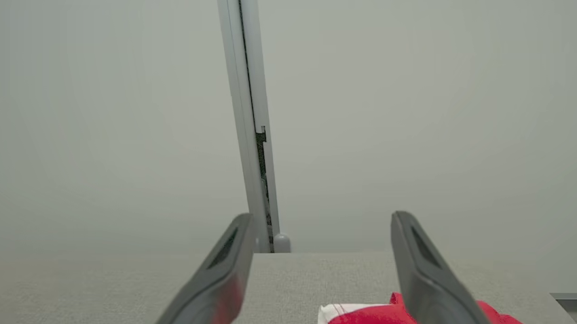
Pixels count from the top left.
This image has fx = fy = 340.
Q1. What's the depth of pixel (22,74) in this frame? Don't use digits.
A1. Seventy-four centimetres

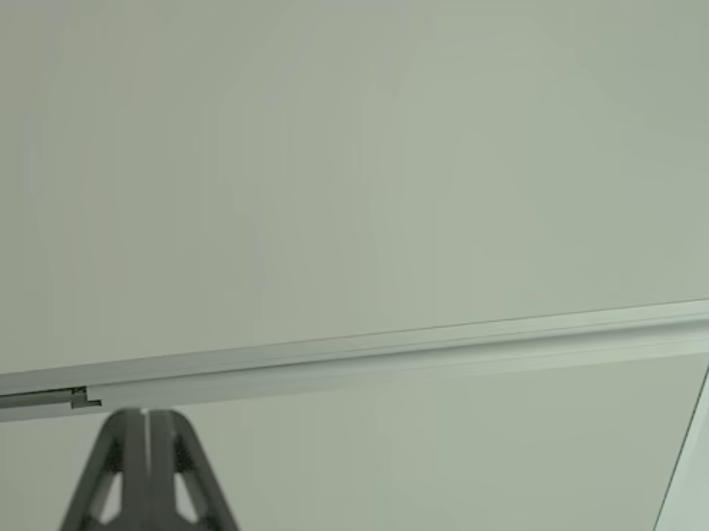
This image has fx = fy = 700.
Q2. What's the depth of pixel (570,232) in this frame? Don't use digits.
A2. Eighty-four centimetres

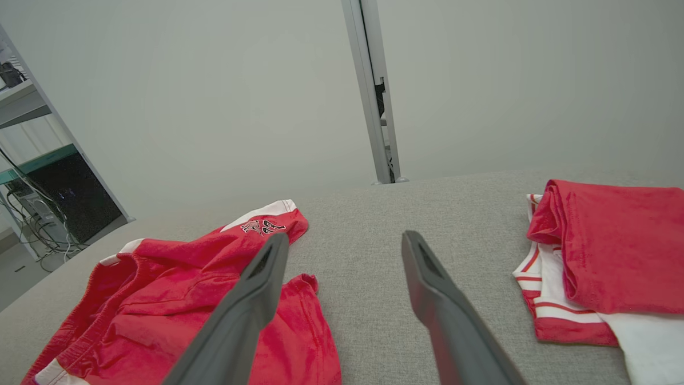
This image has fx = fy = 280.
Q3. What's the depth of pixel (619,84) in this frame? Don't use digits.
A3. Fifty-nine centimetres

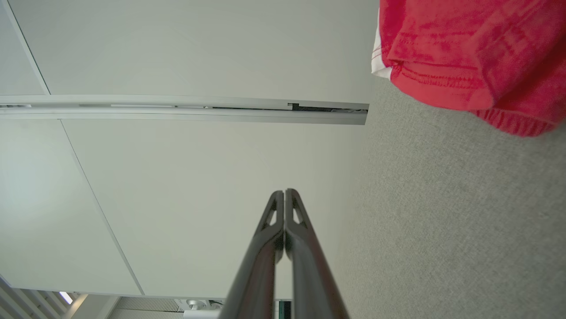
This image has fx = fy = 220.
Q4. What's the depth of pixel (121,188) in this frame? Don't use digits.
A4. Eighty-four centimetres

